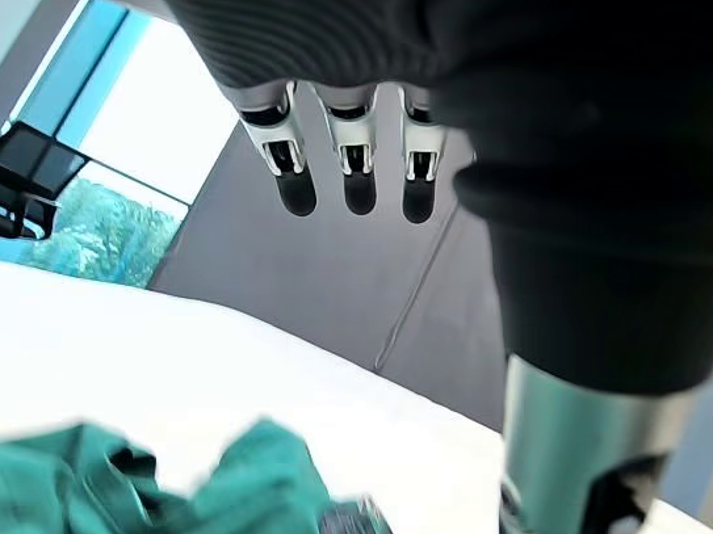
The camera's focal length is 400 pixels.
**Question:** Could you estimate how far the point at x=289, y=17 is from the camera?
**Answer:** That's 6.8 cm.

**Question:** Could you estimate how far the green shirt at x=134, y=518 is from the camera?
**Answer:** That's 13.2 cm.

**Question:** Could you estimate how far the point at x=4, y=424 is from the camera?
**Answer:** That's 21.7 cm.

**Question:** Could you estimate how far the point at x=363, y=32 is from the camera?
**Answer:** That's 6.6 cm.

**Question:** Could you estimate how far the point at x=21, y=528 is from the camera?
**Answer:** That's 11.6 cm.

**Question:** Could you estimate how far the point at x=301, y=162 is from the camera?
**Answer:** That's 17.0 cm.

